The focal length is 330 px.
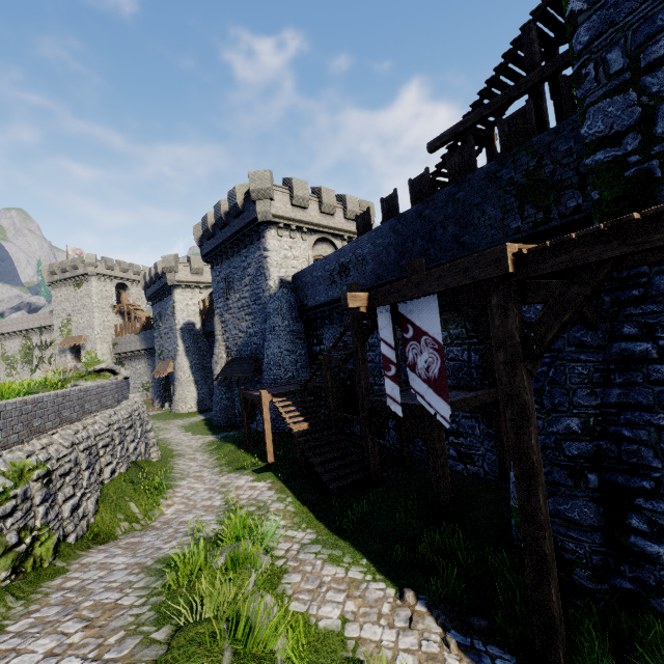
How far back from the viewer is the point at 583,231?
400cm

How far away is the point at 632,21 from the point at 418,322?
6239 mm

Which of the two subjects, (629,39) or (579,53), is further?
(579,53)

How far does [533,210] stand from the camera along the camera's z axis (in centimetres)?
929

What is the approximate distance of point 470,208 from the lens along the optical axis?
35.9 ft

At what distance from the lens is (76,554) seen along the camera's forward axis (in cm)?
771

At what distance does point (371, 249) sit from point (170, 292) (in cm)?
2961

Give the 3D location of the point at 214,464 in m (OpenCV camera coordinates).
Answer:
(-5.72, 6.42, 16.12)

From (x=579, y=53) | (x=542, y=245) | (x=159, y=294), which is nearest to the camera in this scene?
(x=542, y=245)

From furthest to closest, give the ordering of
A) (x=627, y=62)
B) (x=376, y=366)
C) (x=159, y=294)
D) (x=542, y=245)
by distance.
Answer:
1. (x=159, y=294)
2. (x=376, y=366)
3. (x=627, y=62)
4. (x=542, y=245)

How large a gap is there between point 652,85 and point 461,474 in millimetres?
10795

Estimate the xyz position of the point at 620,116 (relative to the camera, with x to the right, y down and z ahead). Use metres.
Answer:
(5.14, -3.83, 5.91)

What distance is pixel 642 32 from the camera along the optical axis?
18.3ft

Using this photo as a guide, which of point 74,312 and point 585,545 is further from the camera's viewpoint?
point 74,312

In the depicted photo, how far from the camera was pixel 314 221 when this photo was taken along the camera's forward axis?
78.8ft

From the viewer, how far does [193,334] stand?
37500 millimetres

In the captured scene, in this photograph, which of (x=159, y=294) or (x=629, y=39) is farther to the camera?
(x=159, y=294)

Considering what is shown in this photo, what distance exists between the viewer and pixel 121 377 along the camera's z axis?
610 inches

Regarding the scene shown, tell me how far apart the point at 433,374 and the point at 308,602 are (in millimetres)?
4941

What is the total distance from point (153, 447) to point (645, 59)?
2093cm

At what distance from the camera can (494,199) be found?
10.2 metres

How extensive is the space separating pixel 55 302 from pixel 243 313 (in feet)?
162

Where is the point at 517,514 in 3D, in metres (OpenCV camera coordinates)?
(3.82, 3.75, 6.84)
